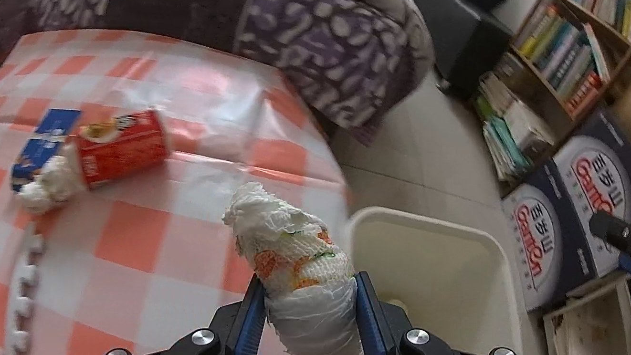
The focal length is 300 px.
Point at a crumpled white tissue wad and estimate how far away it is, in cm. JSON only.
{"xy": [302, 271], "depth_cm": 10.4}
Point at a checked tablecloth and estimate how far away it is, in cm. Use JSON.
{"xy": [135, 247], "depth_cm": 21.3}
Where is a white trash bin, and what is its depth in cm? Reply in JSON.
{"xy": [498, 257], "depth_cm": 32.2}
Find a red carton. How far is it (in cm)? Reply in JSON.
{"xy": [126, 152], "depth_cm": 21.7}
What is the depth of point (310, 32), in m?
0.407
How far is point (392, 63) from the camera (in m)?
0.466
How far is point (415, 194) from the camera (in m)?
0.725
